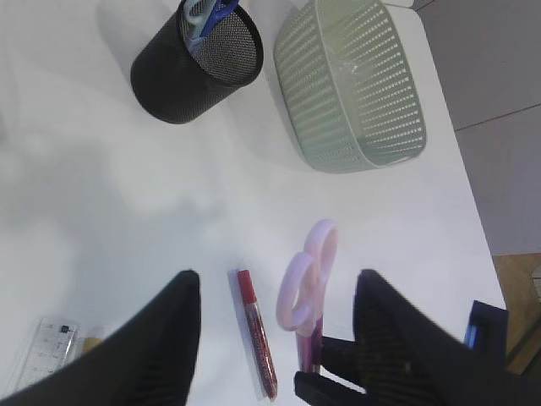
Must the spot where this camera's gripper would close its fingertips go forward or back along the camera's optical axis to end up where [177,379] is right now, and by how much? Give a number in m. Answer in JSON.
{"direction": "back", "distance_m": 0.026}

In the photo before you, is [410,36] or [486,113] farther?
[486,113]

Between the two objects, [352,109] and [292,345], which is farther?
[352,109]

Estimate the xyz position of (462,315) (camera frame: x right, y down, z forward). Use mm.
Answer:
(305, 202, 668)

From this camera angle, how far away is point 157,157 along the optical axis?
395 millimetres

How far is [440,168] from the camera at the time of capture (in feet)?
2.351

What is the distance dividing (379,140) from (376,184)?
0.221 ft

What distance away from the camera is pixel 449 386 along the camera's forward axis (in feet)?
0.215

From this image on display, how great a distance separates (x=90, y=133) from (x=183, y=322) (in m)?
0.306

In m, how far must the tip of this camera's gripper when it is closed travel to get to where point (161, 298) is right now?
0.036

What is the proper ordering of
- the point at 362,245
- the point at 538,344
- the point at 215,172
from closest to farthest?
the point at 215,172 < the point at 362,245 < the point at 538,344

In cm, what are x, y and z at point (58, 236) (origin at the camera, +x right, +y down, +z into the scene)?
(-16.7, 3.7, 33.0)

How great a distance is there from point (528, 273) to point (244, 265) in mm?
2744

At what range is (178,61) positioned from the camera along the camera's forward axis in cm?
33.1

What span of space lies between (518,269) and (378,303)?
9.429 ft

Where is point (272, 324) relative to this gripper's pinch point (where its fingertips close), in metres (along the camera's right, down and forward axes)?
(-0.001, 0.110, 0.317)

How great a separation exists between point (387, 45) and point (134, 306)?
1.416 feet

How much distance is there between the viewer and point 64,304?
32.3 centimetres

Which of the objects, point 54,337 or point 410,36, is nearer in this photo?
point 54,337

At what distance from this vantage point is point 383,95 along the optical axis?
556 millimetres

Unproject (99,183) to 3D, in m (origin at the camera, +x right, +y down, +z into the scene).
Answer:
(-0.147, -0.005, 0.357)

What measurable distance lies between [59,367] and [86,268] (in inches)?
2.90

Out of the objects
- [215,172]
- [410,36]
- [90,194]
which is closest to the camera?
[90,194]

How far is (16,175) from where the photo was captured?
320 mm

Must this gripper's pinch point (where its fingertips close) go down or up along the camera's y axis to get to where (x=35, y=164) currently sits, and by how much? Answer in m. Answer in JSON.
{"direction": "up", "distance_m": 0.051}

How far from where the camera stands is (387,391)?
0.092m

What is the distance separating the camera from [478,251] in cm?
74.2
